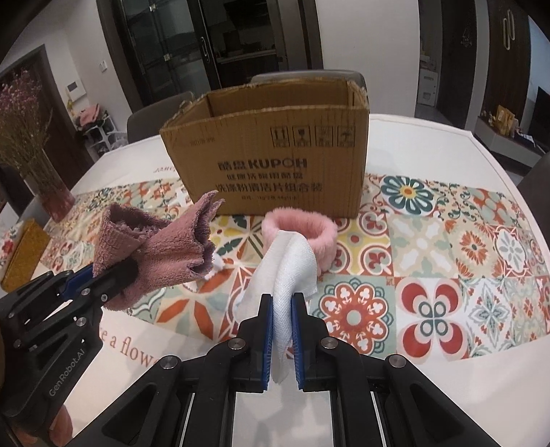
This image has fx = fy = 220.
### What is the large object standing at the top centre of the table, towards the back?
A cardboard box

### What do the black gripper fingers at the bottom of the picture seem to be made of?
They seem to be made of black plastic.

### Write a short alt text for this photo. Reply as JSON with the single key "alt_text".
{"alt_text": "Black robot grippers handling soft fabric items over a table with a colourful floral tile-pattern covering."}

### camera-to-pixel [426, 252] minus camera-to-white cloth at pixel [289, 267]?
around 0.107 meters

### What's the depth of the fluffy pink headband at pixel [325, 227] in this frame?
around 0.218 meters

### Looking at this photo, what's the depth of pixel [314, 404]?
around 0.147 meters

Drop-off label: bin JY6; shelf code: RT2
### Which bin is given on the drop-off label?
Bin JY6

